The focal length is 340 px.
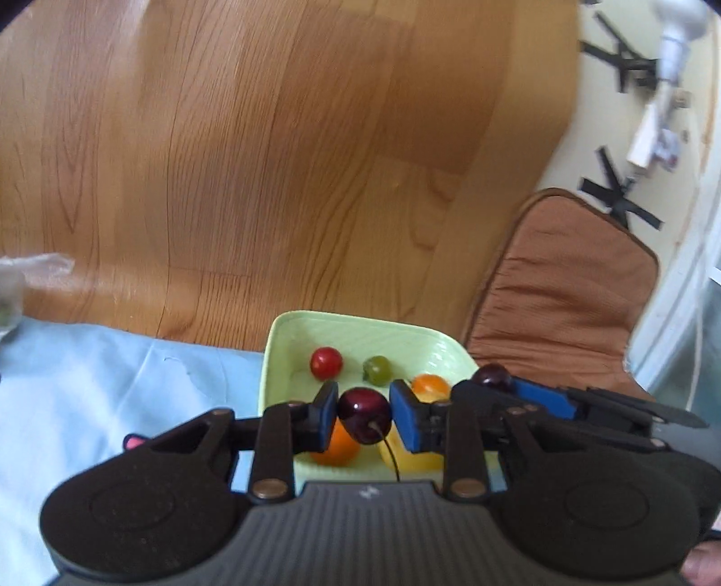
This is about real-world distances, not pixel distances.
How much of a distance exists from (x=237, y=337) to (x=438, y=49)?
313 mm

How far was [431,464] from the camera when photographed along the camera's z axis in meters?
0.162

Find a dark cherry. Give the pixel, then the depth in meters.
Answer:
(364,415), 0.127 meters

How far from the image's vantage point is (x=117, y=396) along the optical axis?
7.45 inches

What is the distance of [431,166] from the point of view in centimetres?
27.2

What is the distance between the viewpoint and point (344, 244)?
0.311 meters

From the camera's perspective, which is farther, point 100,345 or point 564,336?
point 564,336

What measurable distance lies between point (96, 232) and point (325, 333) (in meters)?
0.258

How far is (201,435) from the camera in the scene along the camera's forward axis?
81 mm

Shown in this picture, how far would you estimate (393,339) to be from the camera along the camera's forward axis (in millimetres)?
306

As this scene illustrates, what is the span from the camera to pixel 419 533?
0.046 meters

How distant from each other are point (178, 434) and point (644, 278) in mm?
590

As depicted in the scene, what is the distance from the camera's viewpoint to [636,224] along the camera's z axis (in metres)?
0.360

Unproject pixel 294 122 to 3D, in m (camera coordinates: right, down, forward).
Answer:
(-0.059, -0.147, 0.230)

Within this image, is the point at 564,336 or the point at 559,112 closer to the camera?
the point at 559,112

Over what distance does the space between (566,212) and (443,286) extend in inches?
6.57

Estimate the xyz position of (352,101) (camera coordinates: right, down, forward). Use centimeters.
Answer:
(-1.4, -16.3, 22.6)

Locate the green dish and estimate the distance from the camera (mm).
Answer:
(289, 343), 270 mm
